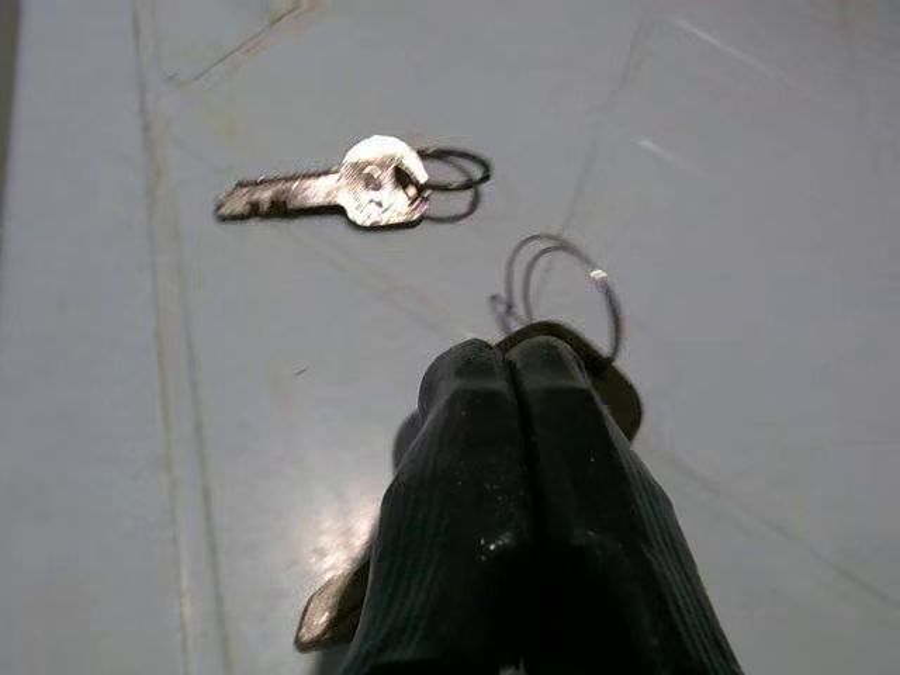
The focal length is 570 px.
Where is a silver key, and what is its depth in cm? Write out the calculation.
Pixel: (380, 182)
Edge pixels: (242, 181), (426, 181)
Size in the image = 426 - 242 = 184 px
Real size ≈ 4.5 cm
Distance from the camera = focal length × real size / size in the image = 570 × 4.5 / 184 = 13.9 cm
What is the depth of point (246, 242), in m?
0.129
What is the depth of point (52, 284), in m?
0.113
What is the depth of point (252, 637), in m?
0.093
